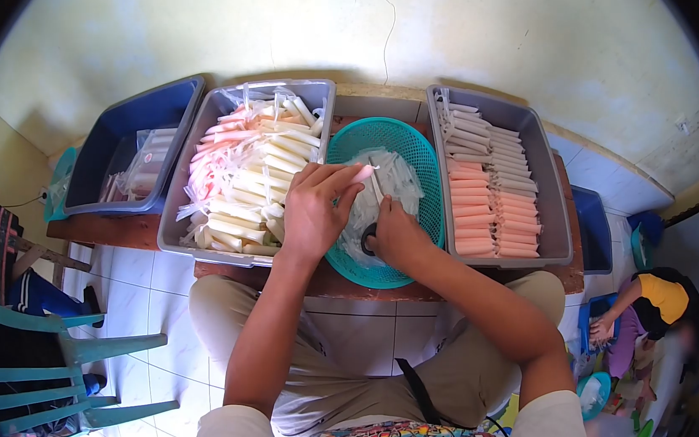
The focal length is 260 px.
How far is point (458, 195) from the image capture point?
497 millimetres

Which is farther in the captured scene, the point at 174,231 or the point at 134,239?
the point at 134,239

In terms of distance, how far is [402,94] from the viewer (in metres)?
0.58

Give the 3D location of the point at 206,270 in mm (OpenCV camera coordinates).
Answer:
(-306, 106, 485)

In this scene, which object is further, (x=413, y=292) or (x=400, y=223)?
(x=413, y=292)

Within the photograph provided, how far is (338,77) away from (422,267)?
49.1 cm

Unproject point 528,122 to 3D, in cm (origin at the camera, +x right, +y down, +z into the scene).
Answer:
(46.1, -26.2, 51.7)

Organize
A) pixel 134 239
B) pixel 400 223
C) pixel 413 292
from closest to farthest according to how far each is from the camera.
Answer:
pixel 400 223, pixel 413 292, pixel 134 239

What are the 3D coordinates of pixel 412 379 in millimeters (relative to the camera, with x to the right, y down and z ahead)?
(135, 332, 449)

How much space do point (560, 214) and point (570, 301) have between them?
0.72 m

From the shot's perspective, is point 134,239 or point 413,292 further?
point 134,239

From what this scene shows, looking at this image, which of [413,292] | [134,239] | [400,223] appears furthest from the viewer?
[134,239]

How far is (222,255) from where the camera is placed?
0.37 meters

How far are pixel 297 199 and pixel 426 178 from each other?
0.28 m

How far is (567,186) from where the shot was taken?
1.853ft

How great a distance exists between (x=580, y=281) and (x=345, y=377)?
26.53 inches

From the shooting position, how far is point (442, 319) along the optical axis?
0.71 m

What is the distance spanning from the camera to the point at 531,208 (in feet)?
1.62

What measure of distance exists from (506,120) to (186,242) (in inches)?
30.66

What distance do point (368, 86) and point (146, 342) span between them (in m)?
1.01

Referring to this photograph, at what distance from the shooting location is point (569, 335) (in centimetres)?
71.9

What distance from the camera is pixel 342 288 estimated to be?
1.629 feet

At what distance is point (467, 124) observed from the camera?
498 mm
